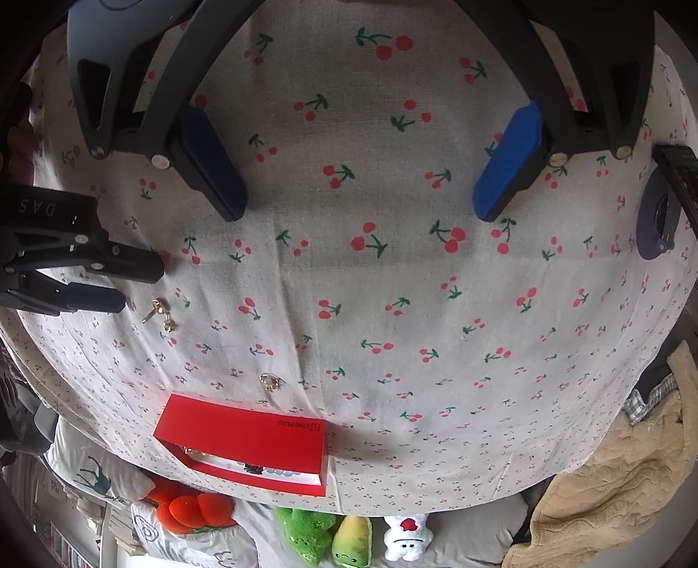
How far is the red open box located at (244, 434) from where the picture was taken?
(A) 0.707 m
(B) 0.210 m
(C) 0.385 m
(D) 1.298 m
(B) 0.210 m
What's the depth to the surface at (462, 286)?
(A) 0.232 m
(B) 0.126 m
(B) 0.126 m
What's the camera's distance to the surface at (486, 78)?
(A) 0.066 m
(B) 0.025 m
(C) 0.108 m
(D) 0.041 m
(A) 0.066 m
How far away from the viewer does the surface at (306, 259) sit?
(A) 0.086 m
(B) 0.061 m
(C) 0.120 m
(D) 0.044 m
(C) 0.120 m
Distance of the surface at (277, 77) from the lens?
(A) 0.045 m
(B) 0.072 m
(B) 0.072 m
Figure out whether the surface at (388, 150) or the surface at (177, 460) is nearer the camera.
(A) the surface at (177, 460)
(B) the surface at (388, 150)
(B) the surface at (388, 150)
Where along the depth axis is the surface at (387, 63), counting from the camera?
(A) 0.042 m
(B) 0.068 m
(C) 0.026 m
(B) 0.068 m
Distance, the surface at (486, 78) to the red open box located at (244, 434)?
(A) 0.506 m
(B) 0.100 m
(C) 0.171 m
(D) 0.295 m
(D) 0.295 m
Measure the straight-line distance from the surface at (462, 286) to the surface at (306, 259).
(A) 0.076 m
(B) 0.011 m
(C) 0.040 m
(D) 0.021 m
(A) 0.076 m
